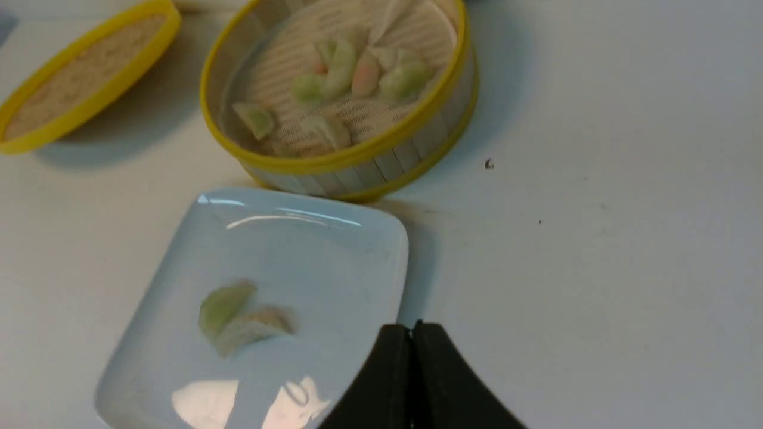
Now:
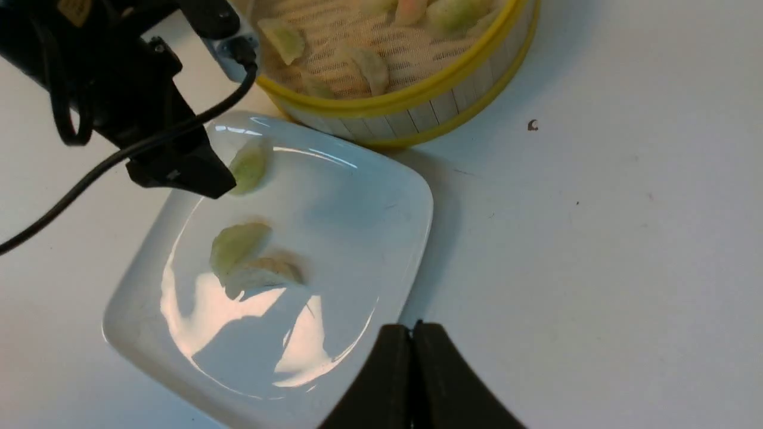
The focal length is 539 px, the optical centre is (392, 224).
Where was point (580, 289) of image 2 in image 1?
[552, 299]
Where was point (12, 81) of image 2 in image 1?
[2, 193]
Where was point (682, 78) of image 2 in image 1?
[607, 110]
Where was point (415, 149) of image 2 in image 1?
[387, 199]
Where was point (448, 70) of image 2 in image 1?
[404, 119]
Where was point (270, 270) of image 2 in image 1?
[259, 322]
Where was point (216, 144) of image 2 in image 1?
[200, 219]
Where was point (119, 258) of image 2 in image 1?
[109, 339]
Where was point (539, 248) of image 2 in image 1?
[509, 268]
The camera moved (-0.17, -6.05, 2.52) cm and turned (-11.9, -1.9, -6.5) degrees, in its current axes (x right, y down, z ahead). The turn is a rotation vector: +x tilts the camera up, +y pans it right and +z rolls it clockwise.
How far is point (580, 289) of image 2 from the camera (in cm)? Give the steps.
Match in image 1: (552, 299)
Lens distortion: small
With the camera's turn undone = (552, 299) rotated by (11.9, 1.9, 6.5) degrees = (567, 206)
Shift in y = 206 - 289 = -83 px
Pixels from centre = 206 - 224 = -18 px
Depth = (focal length * move down - pixels from centre * move ahead) / shift = (539 * (-6.05) - (-18) * 2.52) / (-83) = (-3260.95 - (-45.36)) / (-83) = -3215.59 / (-83) = 38.7 cm
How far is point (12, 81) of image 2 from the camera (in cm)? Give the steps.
Match in image 1: (2, 193)
Lens distortion: small
With the camera's turn undone = (2, 193) rotated by (11.9, 1.9, 6.5) degrees = (25, 35)
Shift in y = 35 - 81 = -46 px
Pixels from centre = 35 - 224 = -189 px
Depth = (focal length * move down - pixels from centre * move ahead) / shift = (539 * (-6.05) - (-189) * 2.52) / (-46) = (-3260.95 - (-476.28)) / (-46) = -2784.67 / (-46) = 60.5 cm
